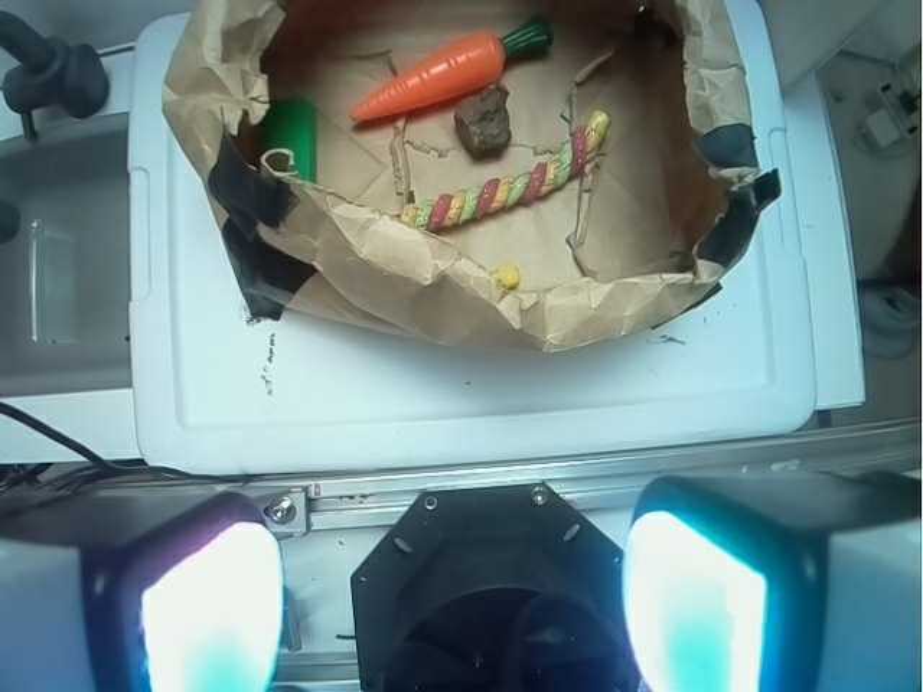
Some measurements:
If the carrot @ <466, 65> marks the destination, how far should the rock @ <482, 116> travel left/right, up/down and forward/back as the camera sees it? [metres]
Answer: 0.009 meters left, 0.032 meters up and 0.001 meters forward
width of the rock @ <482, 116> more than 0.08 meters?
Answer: no
